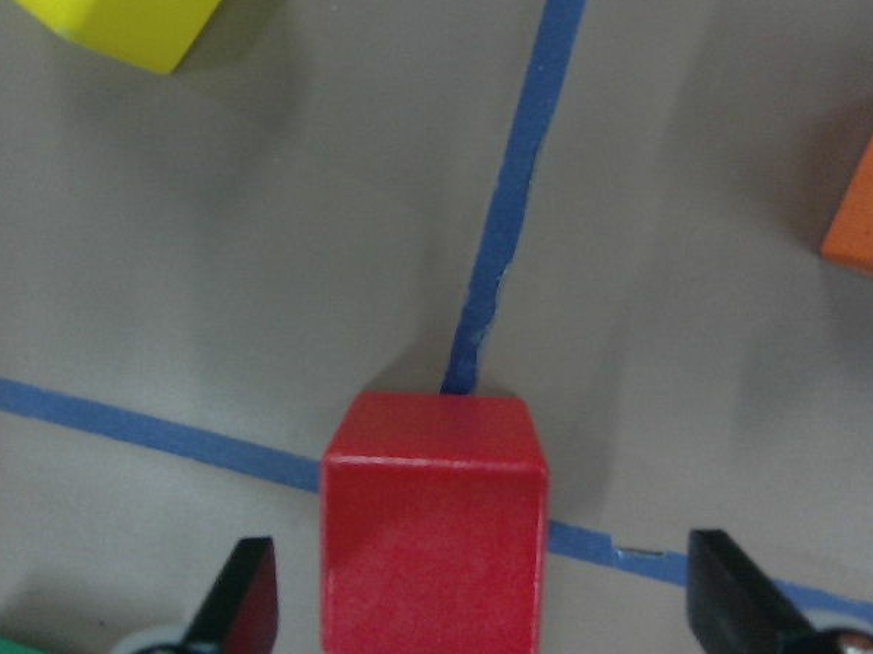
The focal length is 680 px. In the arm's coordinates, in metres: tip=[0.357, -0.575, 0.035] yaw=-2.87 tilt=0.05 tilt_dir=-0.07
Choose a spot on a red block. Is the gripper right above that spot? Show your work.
Red block: pixel (436, 530)
Going straight down, the gripper lands at: (476, 548)
Offset right in the picture ≈ -0.009 m
Offset up in the picture ≈ 0.010 m
Picture right, in the arm's axes = (cos(yaw), sin(yaw)) = (cos(-2.87), sin(-2.87)) = (-0.963, -0.268)
Picture up, in the arm's axes = (-sin(yaw), cos(yaw)) = (0.268, -0.963)
Move = offset right * picture right + offset up * picture up = -0.009 * (-0.963, -0.268) + 0.010 * (0.268, -0.963) = (0.011, -0.007) m
Target = tip + move = (0.357, -0.575) + (0.011, -0.007) = (0.368, -0.582) m
Distance to move = sqrt(0.011^2 + (-0.007)^2) = 0.013 m
Lined up (within 0.02 m)? 0.013 < 0.02, so yes
